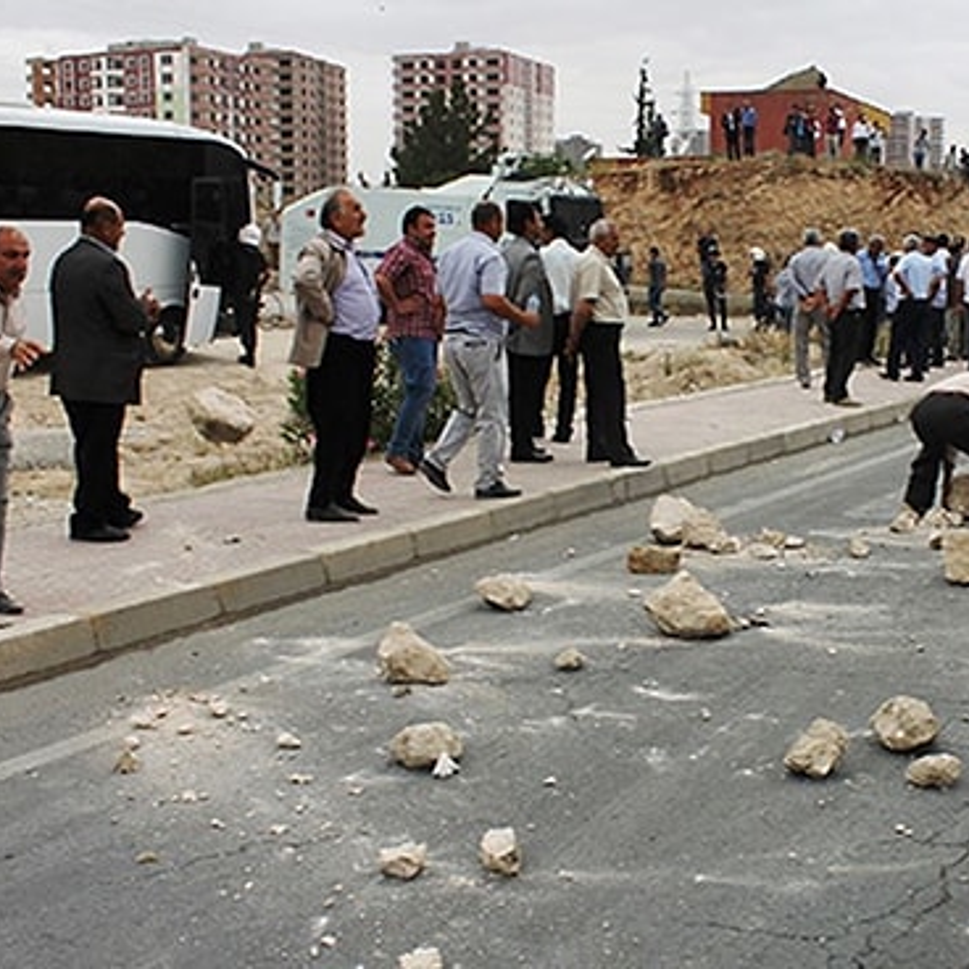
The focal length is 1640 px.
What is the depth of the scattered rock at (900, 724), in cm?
552.0
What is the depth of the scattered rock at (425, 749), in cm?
536.3
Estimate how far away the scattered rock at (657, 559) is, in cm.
862.5
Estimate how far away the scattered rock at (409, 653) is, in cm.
639.1
